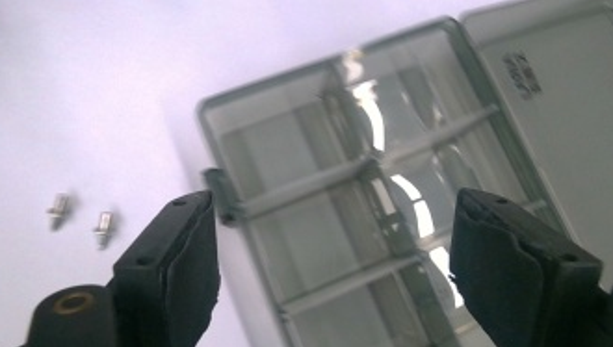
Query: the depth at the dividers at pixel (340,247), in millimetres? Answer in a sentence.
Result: The dividers at pixel (340,247) sit about 208 mm away.
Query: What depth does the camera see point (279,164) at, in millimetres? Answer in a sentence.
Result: It's roughly 215 mm from the lens.
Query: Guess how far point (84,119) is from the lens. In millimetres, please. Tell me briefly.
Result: Around 212 mm.
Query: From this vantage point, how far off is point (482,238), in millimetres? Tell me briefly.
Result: About 85 mm.
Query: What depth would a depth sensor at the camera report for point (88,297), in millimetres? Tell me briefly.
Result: Roughly 63 mm.
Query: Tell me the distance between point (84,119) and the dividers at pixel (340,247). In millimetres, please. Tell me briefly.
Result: approx 151 mm
